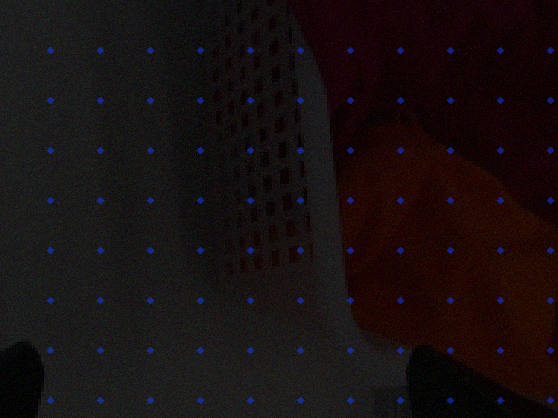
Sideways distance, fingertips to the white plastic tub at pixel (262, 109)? 15 millimetres right
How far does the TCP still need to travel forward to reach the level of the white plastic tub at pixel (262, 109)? About 143 millimetres
